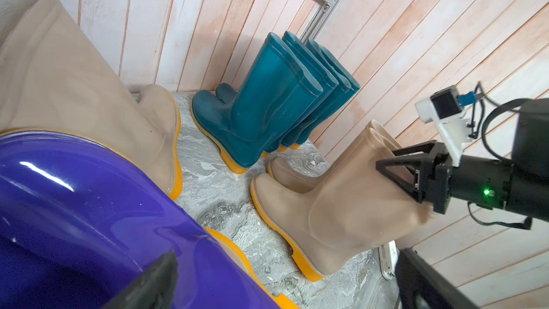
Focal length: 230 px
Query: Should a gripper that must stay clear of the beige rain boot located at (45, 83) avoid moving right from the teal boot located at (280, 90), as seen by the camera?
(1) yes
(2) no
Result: 2
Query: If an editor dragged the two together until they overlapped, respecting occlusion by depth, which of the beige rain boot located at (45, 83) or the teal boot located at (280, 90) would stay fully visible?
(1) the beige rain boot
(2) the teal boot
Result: 1
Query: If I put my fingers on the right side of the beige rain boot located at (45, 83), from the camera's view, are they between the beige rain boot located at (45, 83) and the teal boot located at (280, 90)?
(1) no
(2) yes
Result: 2
